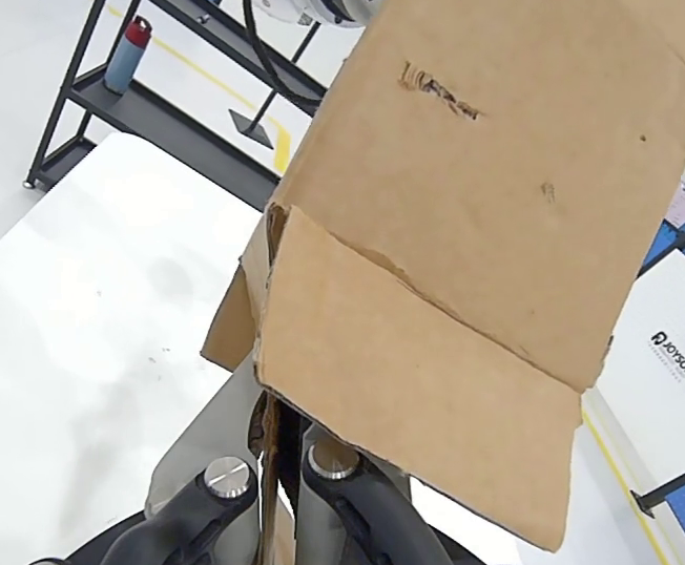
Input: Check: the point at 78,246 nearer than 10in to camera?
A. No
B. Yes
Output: A. No
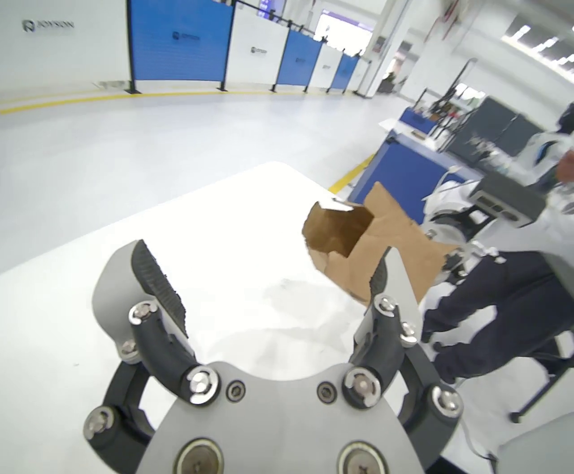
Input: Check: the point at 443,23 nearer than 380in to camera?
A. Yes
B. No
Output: A. Yes
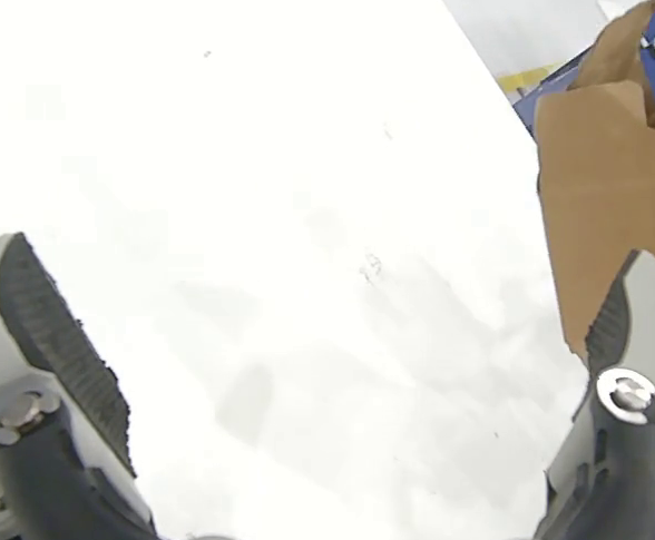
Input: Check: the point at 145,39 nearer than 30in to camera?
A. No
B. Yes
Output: B. Yes
